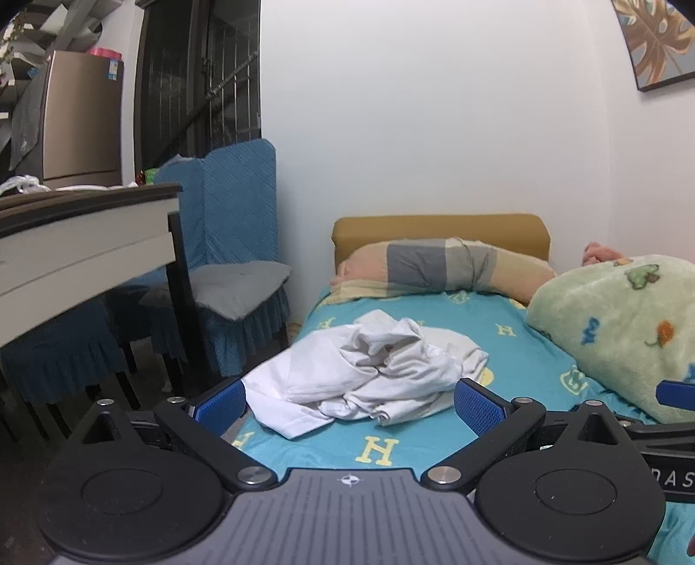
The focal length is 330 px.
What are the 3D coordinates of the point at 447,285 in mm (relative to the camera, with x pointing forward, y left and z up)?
(855, -262, 49)

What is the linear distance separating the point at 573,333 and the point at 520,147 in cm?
92.7

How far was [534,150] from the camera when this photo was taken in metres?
1.054

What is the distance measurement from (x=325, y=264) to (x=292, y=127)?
2.011ft

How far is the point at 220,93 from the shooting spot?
4.248 feet

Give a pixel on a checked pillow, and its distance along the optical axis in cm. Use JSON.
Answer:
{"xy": [433, 266], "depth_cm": 86.0}

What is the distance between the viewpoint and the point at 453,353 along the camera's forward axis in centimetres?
52.1

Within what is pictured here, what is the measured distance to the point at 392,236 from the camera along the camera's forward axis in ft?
3.712

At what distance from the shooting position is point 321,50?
1073 mm

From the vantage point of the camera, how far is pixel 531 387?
17.78 inches

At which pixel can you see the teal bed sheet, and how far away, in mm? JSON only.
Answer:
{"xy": [378, 448], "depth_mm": 363}

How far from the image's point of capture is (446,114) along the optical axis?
1.087 meters

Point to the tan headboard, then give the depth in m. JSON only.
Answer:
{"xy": [439, 228], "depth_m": 1.128}

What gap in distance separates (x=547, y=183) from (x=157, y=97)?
206.0 centimetres

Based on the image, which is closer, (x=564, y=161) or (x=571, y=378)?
(x=571, y=378)

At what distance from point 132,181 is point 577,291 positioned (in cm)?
210.2

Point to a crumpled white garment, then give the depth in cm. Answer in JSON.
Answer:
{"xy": [369, 370], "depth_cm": 44.1}

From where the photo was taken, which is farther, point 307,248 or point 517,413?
point 307,248

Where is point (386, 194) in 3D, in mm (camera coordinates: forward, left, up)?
(1235, -143, 433)

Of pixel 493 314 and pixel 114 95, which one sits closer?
pixel 493 314

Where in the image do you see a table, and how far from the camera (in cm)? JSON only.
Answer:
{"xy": [83, 244], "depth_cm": 43.9}

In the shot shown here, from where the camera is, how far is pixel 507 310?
74.0 centimetres
